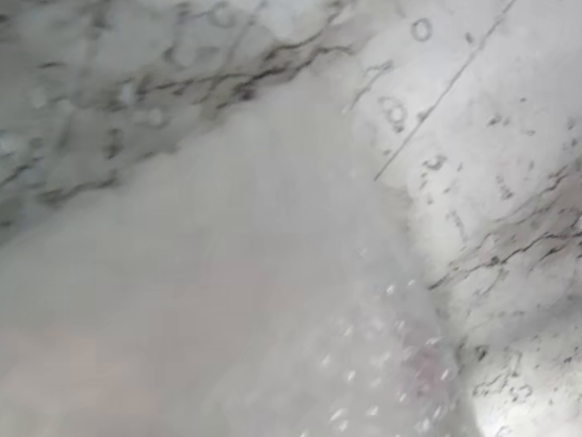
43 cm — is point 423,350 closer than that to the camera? Yes
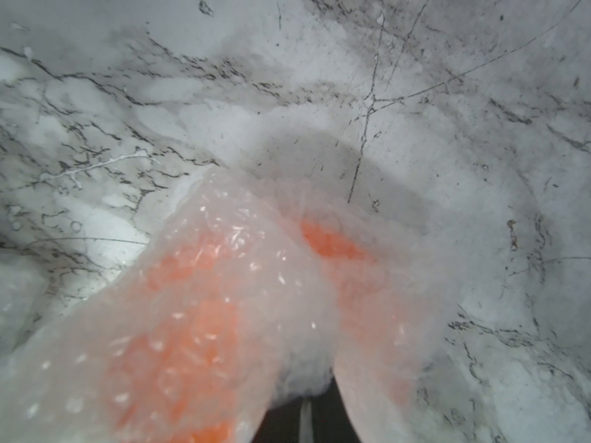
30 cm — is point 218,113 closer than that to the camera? Yes
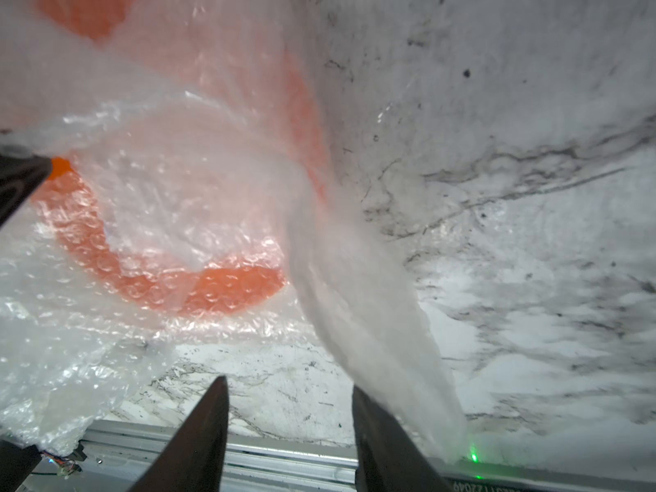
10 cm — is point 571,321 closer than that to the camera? No
